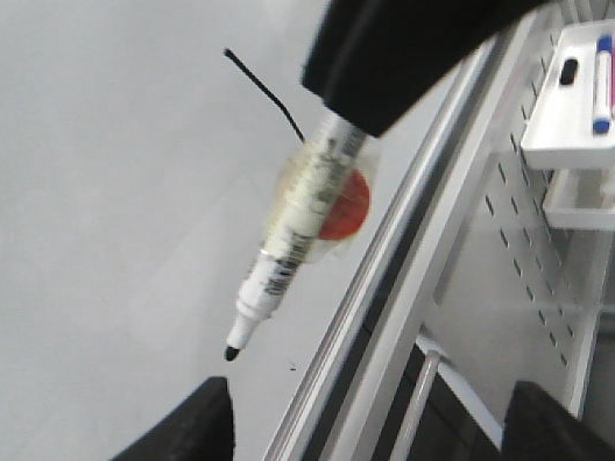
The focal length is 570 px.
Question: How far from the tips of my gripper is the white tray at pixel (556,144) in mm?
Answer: 437 mm

